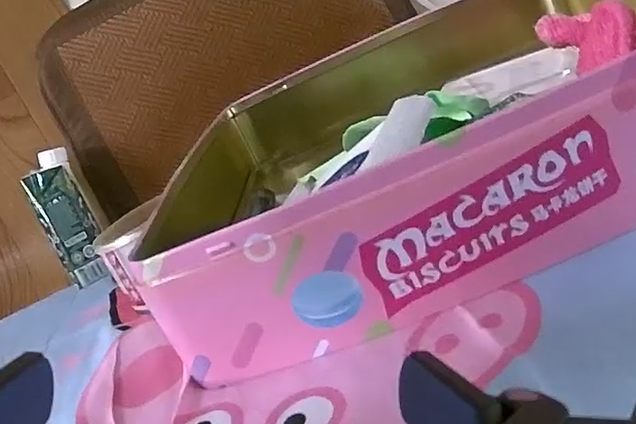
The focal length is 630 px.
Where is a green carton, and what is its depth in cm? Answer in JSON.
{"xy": [62, 213], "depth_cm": 57.5}
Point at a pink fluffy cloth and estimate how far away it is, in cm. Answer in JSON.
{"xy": [590, 28], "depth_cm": 29.2}
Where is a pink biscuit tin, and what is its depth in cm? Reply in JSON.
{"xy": [476, 226], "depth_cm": 22.7}
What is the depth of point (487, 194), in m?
0.222
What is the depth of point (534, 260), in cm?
22.8
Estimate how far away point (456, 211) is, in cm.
22.6
